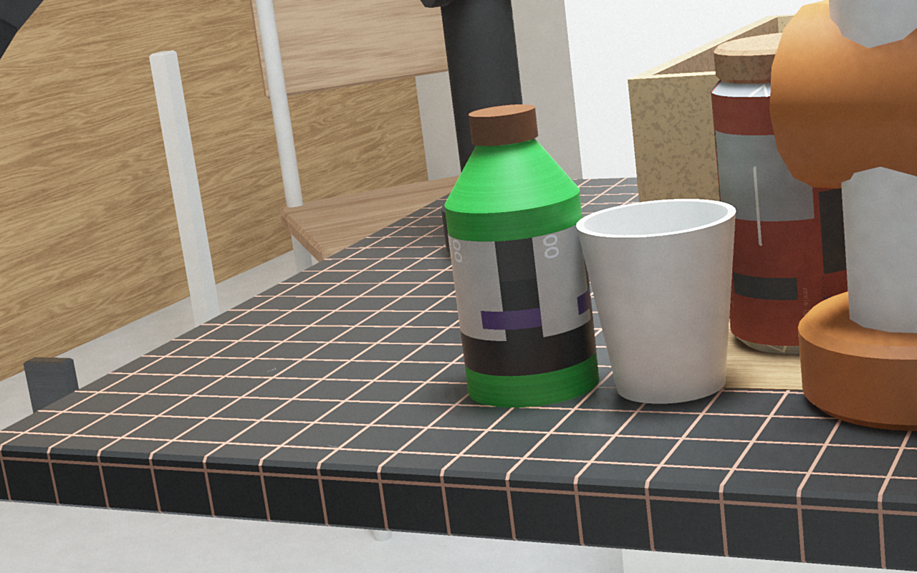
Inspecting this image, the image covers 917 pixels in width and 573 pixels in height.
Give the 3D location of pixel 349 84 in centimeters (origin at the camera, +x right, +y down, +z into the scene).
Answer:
(-18.3, -33.9, 259.4)

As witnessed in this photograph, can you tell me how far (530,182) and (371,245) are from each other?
392mm

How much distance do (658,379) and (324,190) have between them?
3.941 meters

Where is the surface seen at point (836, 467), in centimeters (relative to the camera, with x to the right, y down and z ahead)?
(14.3, 6.8, 58.5)

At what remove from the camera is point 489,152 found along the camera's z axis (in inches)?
26.95

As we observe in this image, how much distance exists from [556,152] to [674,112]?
404.6 cm

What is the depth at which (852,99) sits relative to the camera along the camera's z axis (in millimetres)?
596

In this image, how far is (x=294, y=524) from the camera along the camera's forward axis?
2.462 meters

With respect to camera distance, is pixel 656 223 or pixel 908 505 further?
pixel 656 223

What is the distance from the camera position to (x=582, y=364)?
0.700 m

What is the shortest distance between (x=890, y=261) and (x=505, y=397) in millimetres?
182

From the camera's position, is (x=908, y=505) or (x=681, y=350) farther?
(x=681, y=350)

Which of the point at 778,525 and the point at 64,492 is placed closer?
the point at 778,525

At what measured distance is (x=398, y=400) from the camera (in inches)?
28.64

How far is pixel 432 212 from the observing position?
3.745 feet

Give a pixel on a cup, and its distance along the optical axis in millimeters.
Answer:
(663,294), 656 millimeters

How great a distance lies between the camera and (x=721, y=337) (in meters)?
0.675

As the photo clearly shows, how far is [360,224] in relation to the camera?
2.392 metres
